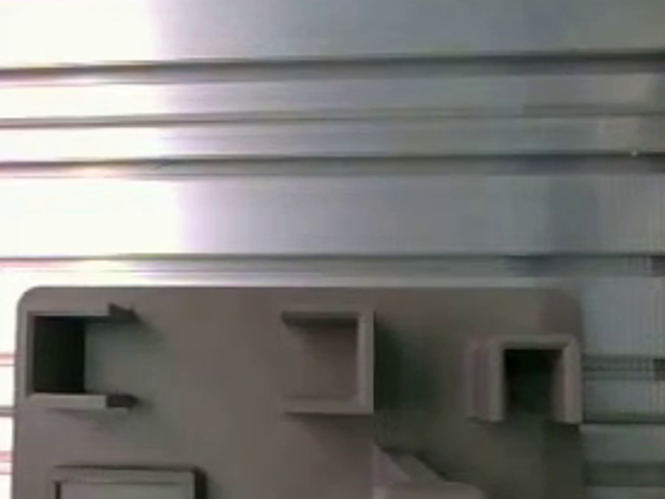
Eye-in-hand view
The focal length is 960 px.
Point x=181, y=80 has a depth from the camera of 38.8 centimetres.
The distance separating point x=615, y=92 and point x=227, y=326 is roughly 17.5 centimetres.
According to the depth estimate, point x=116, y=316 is 35.5 centimetres from the camera.
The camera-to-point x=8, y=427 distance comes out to 37.1 centimetres.
